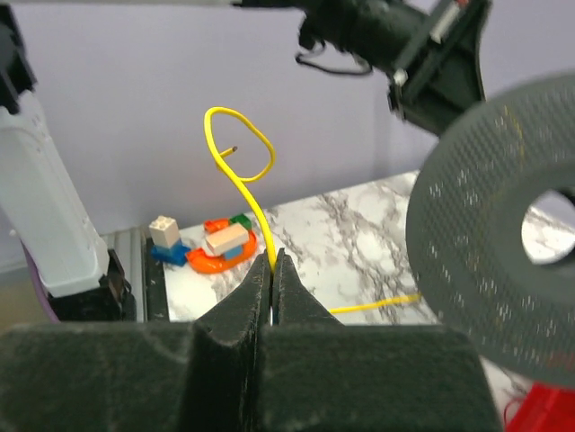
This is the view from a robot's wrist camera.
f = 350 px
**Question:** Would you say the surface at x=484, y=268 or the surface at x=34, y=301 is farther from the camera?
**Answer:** The surface at x=34, y=301 is further.

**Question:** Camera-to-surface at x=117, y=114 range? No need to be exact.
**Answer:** That's 59 cm.

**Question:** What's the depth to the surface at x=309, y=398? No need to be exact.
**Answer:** 3 cm, roughly.

